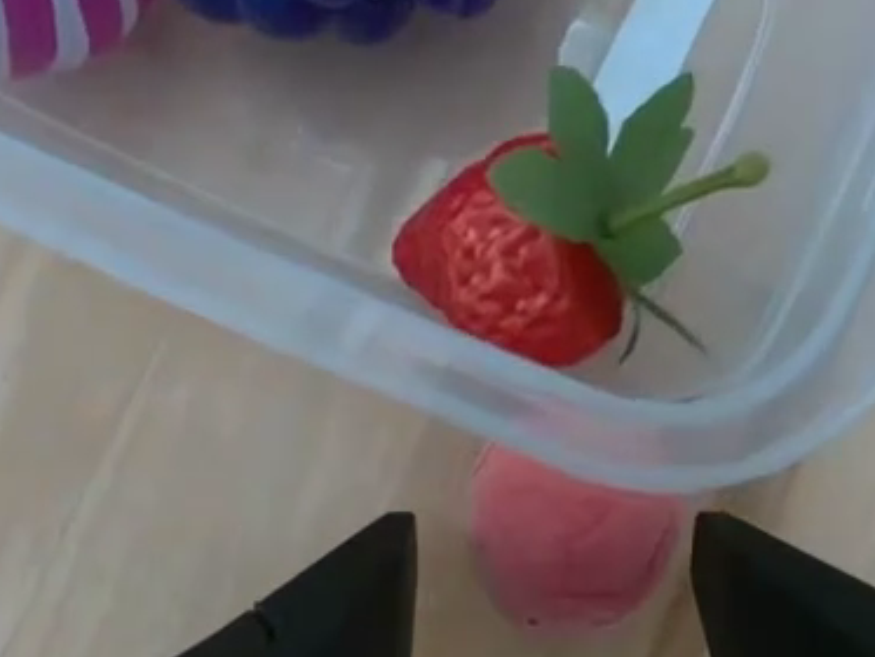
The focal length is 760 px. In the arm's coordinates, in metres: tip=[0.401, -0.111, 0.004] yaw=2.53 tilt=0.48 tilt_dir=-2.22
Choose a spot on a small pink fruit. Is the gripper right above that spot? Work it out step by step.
Small pink fruit: pixel (568, 543)
Going straight down, the gripper lands at: (561, 553)
Gap right in the image ≈ -0.001 m
Gap up in the image ≈ 0.002 m
Image right, in the arm's axes = (cos(yaw), sin(yaw)) = (cos(2.53), sin(2.53)) = (-0.819, 0.574)
Image up, in the arm's axes = (-sin(yaw), cos(yaw)) = (-0.574, -0.819)
Move = gap right * image right + gap up * image up = -0.001 * (-0.819, 0.574) + 0.002 * (-0.574, -0.819) = (0.000, -0.002) m
Goal = tip + move = (0.401, -0.111) + (0.000, -0.002) = (0.401, -0.113) m
Distance to move = sqrt(0.000^2 + (-0.002)^2) = 0.002 m
Lined up (within 0.02 m)? 0.002 < 0.02, so yes
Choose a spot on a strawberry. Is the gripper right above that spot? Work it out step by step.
Strawberry: pixel (517, 254)
Going straight down, the gripper lands at: (561, 553)
Gap right in the image ≈ -0.007 m
Gap up in the image ≈ 0.036 m
Image right, in the arm's axes = (cos(yaw), sin(yaw)) = (cos(2.53), sin(2.53)) = (-0.819, 0.574)
Image up, in the arm's axes = (-sin(yaw), cos(yaw)) = (-0.574, -0.819)
Move = gap right * image right + gap up * image up = -0.007 * (-0.819, 0.574) + 0.036 * (-0.574, -0.819) = (-0.015, -0.034) m
Goal = tip + move = (0.401, -0.111) + (-0.015, -0.034) = (0.386, -0.145) m
Distance to move = sqrt((-0.015)^2 + (-0.034)^2) = 0.037 m
Lined up (within 0.02 m)? 0.037 >= 0.02, so no
